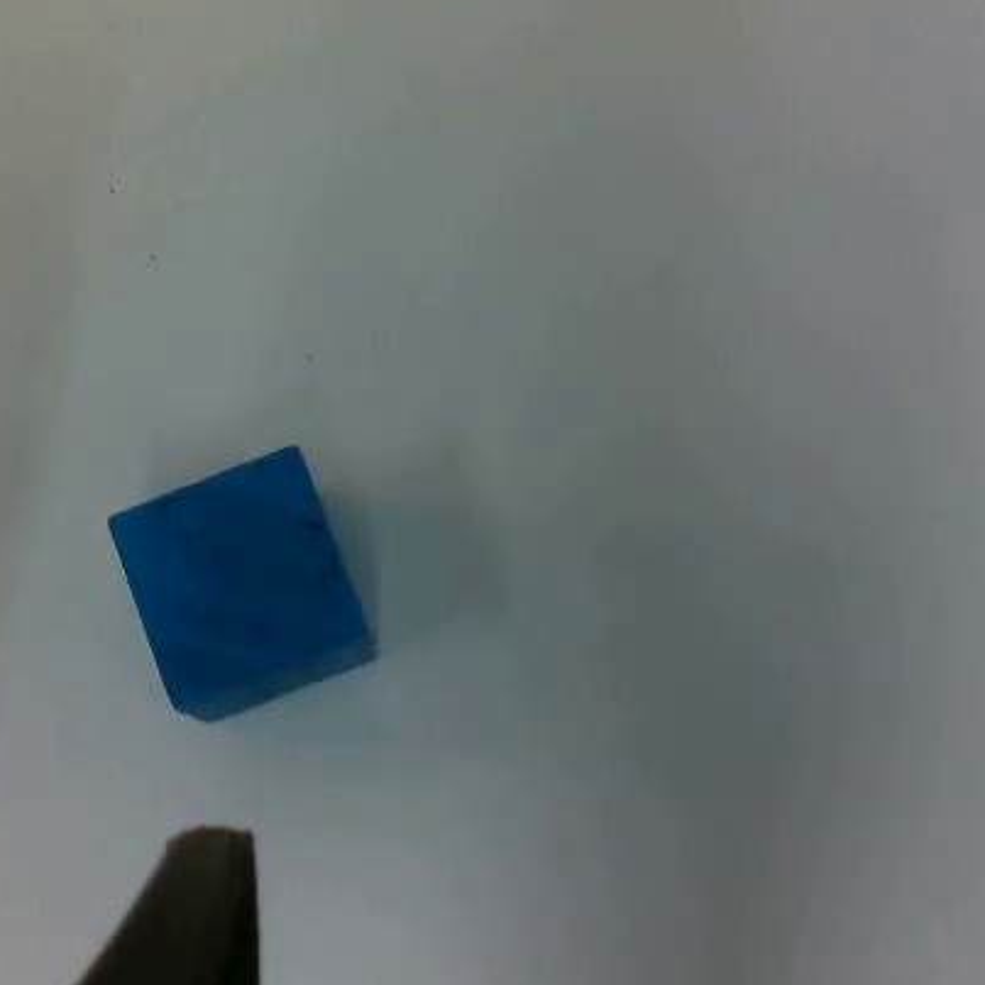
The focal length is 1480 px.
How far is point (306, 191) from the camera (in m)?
0.42
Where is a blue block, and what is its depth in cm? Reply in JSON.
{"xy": [250, 607], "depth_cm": 34.5}
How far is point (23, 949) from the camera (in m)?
0.38
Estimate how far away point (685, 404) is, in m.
0.40
